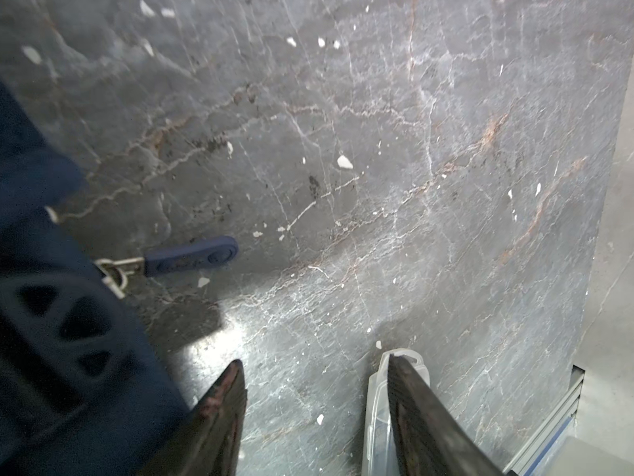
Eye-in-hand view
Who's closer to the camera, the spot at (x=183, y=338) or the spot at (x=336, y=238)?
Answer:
spot at (x=183, y=338)
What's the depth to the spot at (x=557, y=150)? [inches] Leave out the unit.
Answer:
9.1
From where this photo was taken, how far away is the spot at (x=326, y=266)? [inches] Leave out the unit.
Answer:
5.2
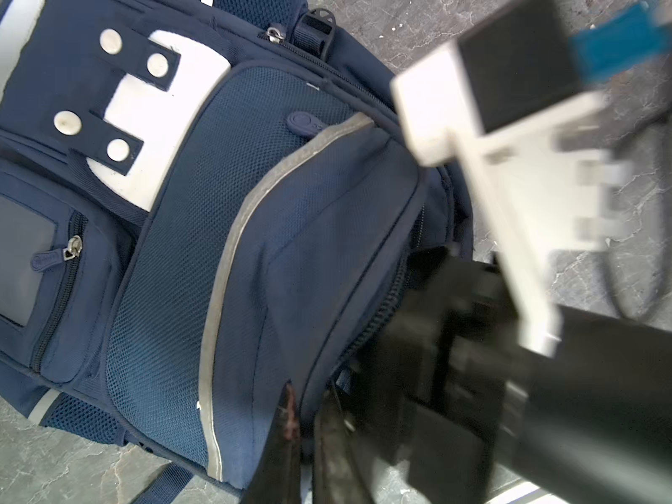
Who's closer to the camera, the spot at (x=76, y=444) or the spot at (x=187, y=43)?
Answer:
spot at (x=187, y=43)
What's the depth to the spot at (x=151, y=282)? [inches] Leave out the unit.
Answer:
6.0
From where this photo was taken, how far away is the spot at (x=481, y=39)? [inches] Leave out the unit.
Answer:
3.3
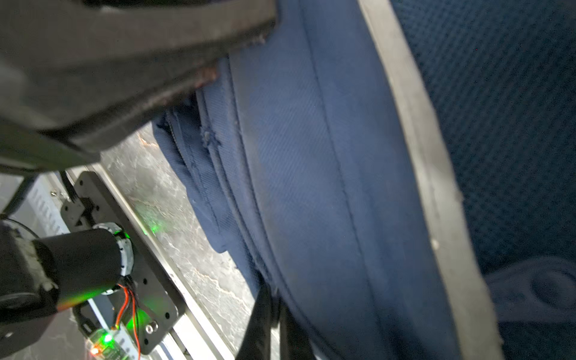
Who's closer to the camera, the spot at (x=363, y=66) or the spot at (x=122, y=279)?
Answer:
spot at (x=363, y=66)
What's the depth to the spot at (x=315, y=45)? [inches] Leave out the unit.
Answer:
2.6
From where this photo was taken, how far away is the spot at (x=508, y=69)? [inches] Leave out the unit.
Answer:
2.2
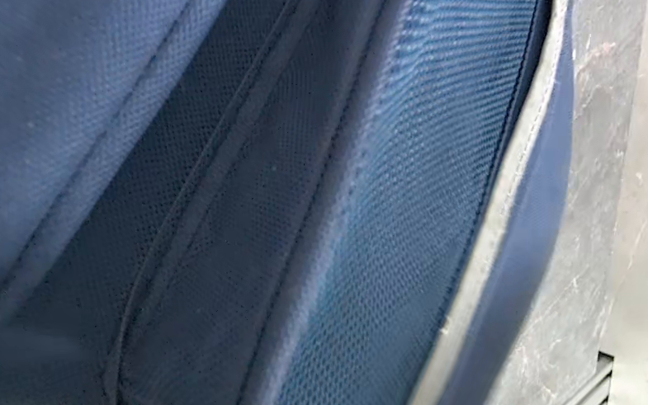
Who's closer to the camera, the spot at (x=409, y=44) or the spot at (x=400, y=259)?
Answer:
spot at (x=409, y=44)
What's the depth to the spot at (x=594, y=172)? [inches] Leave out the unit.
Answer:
22.3
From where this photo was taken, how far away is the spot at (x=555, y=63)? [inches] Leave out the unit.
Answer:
6.8
